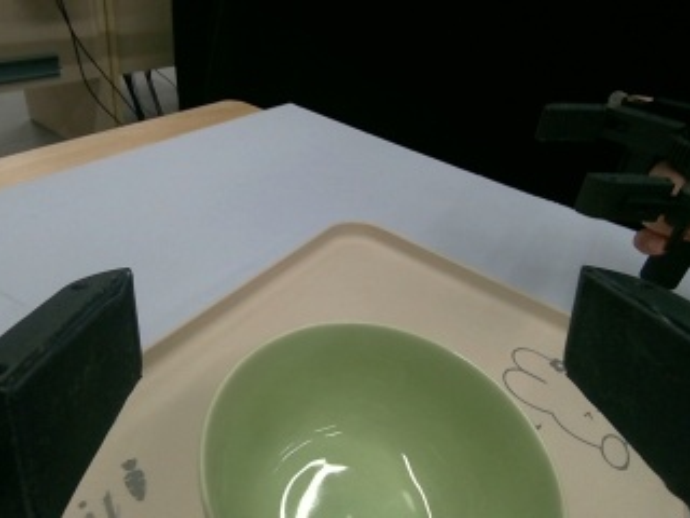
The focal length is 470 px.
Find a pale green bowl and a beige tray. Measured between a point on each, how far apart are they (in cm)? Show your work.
Pale green bowl: pixel (363, 428), depth ≈ 21.5 cm
Beige tray: pixel (361, 275), depth ≈ 34.1 cm
Difference across the image ≈ 6.8 cm
Depth difference = 34.1 - 21.5 = 12.6 cm
Distance = √(difference across the image² + depth difference²) = √(6.8² + 12.6²) = 14.3 cm
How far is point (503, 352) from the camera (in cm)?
29.4
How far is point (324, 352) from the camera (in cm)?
20.5
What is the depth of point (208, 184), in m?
0.421
